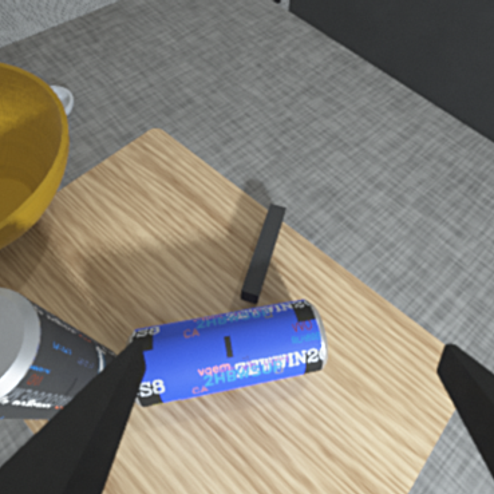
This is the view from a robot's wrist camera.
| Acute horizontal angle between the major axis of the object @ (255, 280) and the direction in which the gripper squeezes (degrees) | 74 |
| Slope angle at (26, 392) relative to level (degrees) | 90 |
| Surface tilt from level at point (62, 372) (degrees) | 90 |
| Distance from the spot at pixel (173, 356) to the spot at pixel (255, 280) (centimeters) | 9.1 |
